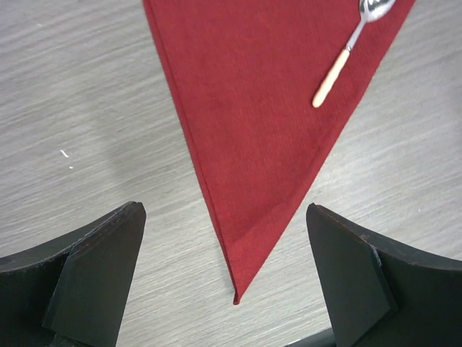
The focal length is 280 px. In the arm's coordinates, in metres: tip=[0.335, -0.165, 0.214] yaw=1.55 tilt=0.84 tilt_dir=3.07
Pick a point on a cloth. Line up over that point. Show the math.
Cloth: at (246, 63)
Where the gripper would land: (217, 183)
Error right in the picture ~ 0.034 m
Error up in the picture ~ 0.142 m
Picture right, in the arm's axes = (cos(yaw), sin(yaw)) = (cos(1.55), sin(1.55)) = (0.021, 1.000)
Picture up, in the arm's axes = (-sin(yaw), cos(yaw)) = (-1.000, 0.021)
Move = error right * picture right + error up * picture up = 0.034 * (0.021, 1.000) + 0.142 * (-1.000, 0.021) = (-0.141, 0.037) m
Target = tip + move = (0.335, -0.165) + (-0.141, 0.037) = (0.194, -0.128) m
Distance to move = sqrt((-0.141)**2 + 0.037**2) = 0.146 m
Lined up already (within 0.02 m)? 0.146 >= 0.02, so no
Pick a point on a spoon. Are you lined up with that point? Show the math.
Spoon: at (372, 10)
Where the gripper would land: (217, 183)
Error right in the picture ~ 0.185 m
Error up in the picture ~ 0.207 m
Picture right, in the arm's axes = (cos(yaw), sin(yaw)) = (cos(1.55), sin(1.55)) = (0.021, 1.000)
Picture up, in the arm's axes = (-sin(yaw), cos(yaw)) = (-1.000, 0.021)
Move = error right * picture right + error up * picture up = 0.185 * (0.021, 1.000) + 0.207 * (-1.000, 0.021) = (-0.203, 0.189) m
Target = tip + move = (0.335, -0.165) + (-0.203, 0.189) = (0.132, 0.024) m
Distance to move = sqrt((-0.203)**2 + 0.189**2) = 0.277 m
Lined up (within 0.02 m)? 0.277 >= 0.02, so no
